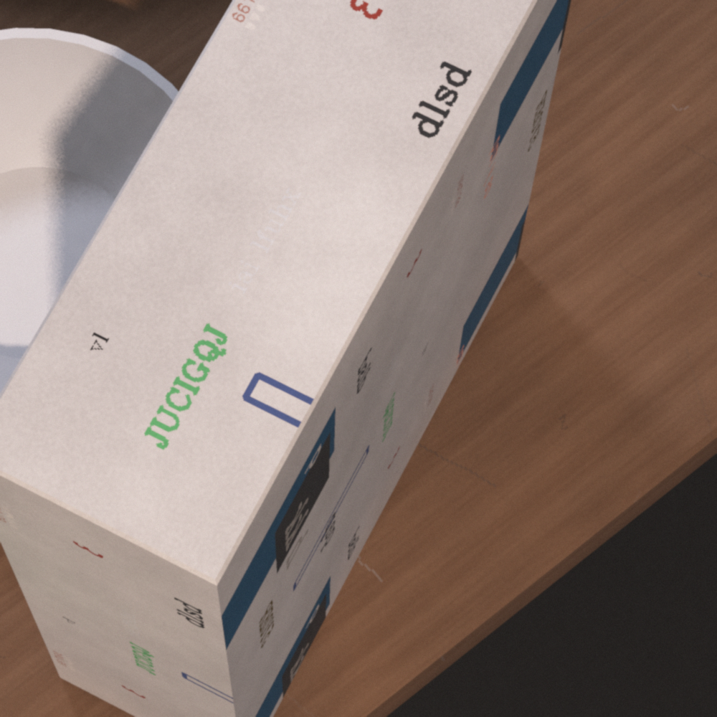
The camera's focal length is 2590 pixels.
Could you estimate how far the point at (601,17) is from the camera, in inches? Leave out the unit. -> 30.5
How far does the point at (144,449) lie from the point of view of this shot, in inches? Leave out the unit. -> 20.0
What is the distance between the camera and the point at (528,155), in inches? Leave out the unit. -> 25.9
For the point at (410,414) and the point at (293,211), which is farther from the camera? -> point at (410,414)
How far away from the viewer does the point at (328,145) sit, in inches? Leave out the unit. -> 20.9
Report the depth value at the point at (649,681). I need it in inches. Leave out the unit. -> 63.7
